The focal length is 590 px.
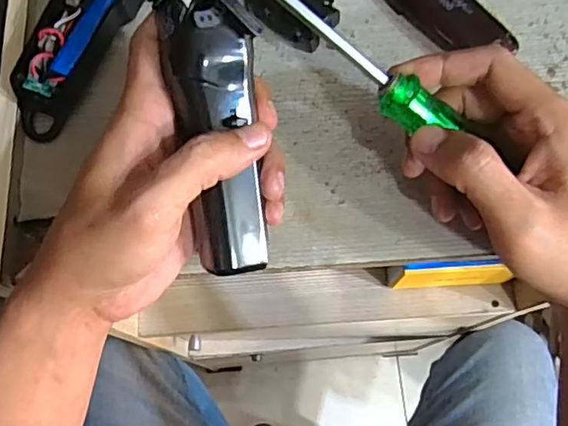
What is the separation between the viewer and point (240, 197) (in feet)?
0.951

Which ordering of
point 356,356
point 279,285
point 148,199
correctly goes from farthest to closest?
1. point 356,356
2. point 279,285
3. point 148,199

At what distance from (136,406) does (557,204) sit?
1.652 feet

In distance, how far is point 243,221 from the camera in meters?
0.292

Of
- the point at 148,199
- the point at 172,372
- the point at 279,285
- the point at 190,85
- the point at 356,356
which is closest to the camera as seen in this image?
the point at 148,199

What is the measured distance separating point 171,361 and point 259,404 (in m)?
0.495

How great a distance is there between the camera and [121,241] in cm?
25.3

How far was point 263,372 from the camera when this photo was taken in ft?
3.871

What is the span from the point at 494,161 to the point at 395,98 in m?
0.055

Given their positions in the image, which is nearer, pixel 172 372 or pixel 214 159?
pixel 214 159

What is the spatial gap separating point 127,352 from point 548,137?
530 millimetres

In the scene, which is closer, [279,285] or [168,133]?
[168,133]

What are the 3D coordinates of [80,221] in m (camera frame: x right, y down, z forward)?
(-0.091, 0.004, 0.263)

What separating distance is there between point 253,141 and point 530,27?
0.684ft

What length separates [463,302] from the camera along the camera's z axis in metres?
0.587

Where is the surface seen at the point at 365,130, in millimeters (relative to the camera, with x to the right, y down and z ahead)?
(48, -49, 345)

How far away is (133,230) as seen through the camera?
25.1cm

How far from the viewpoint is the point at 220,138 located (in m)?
0.263

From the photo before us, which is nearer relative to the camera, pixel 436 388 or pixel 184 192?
pixel 184 192

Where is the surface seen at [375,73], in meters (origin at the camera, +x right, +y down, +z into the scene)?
(0.043, -0.066, 0.276)

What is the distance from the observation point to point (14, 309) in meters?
0.278

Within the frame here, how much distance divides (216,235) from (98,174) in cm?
6.4

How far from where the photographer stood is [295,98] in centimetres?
35.2
